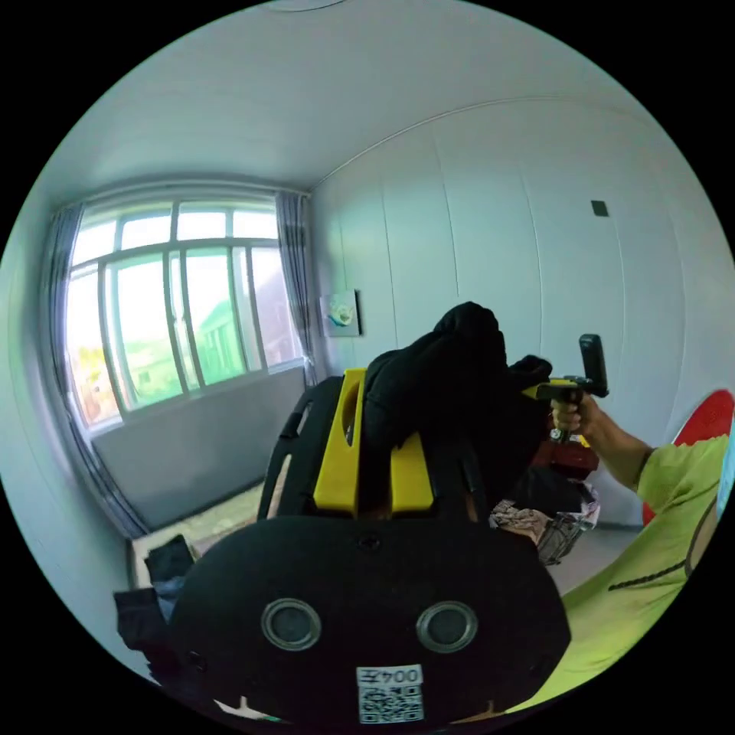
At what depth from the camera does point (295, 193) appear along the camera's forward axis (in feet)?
6.279

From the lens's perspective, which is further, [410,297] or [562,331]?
[410,297]

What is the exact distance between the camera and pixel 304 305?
224.1cm

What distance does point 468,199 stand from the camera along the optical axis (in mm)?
1097

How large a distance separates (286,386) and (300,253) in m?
1.500

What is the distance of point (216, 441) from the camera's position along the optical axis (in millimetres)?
1650

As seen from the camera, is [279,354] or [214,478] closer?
[214,478]

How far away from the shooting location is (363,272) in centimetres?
185.7

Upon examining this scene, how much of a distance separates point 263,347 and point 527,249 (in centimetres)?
241.7

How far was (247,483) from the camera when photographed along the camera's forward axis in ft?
6.142

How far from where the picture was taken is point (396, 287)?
1.683 m

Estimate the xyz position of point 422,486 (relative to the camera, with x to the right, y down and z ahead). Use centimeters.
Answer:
(1.7, 3.8, 6.5)

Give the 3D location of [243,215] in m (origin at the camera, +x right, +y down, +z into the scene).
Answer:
(-1.388, -1.708, 1.686)

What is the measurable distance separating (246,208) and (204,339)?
1506 mm

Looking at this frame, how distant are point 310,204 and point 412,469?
116.48 inches

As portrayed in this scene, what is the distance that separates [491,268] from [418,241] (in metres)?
0.596

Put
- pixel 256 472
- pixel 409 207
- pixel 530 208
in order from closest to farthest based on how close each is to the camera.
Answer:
pixel 530 208
pixel 409 207
pixel 256 472

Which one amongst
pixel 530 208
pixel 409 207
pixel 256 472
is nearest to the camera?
pixel 530 208

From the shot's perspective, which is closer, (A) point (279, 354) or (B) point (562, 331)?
(B) point (562, 331)

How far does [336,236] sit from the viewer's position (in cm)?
193.9

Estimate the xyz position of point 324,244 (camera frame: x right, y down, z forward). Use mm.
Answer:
(-524, -1420, 2076)

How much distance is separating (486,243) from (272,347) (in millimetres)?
2161

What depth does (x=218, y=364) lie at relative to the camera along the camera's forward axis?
173.8 cm
